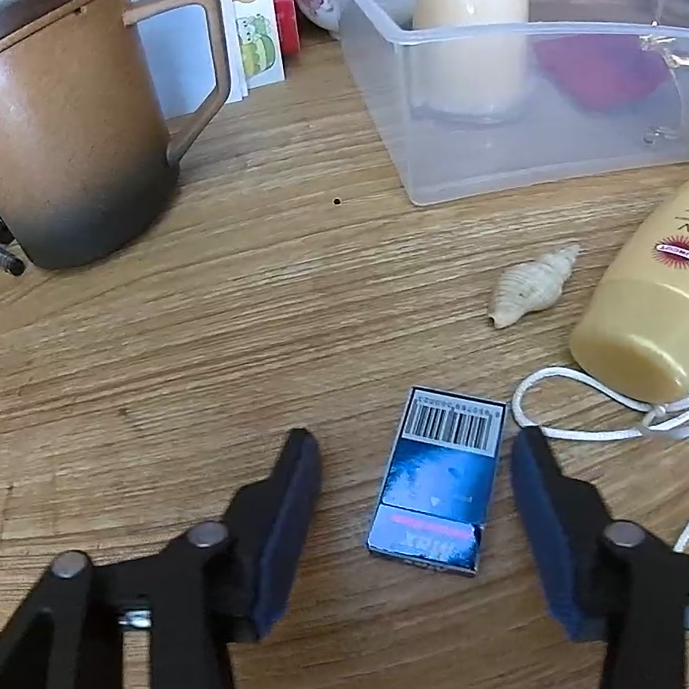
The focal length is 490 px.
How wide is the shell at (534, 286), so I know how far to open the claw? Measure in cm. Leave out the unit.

1.6

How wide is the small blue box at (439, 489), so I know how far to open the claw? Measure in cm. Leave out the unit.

2.7

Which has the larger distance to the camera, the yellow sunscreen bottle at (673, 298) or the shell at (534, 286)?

shell

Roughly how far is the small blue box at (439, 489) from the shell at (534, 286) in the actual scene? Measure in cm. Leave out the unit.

6.9

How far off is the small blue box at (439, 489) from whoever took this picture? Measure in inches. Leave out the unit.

4.5

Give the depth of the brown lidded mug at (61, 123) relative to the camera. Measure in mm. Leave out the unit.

124

